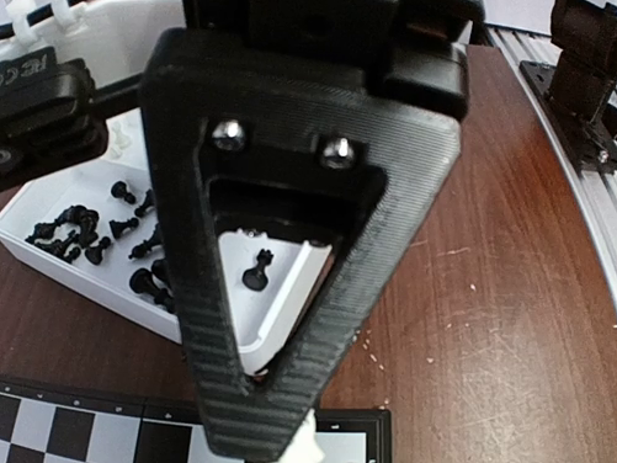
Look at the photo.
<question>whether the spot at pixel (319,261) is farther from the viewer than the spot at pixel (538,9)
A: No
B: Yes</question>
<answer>A</answer>
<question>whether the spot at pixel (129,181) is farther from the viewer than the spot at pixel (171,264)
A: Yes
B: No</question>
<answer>A</answer>
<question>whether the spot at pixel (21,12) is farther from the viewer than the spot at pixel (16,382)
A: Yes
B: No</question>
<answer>B</answer>
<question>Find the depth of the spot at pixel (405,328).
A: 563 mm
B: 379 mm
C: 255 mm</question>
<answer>C</answer>
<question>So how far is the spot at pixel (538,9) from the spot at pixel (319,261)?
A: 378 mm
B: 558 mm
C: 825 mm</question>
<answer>B</answer>
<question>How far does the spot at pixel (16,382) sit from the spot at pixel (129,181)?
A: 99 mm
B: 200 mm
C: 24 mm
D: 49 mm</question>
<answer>B</answer>
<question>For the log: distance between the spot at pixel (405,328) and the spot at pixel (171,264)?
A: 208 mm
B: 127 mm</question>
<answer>A</answer>
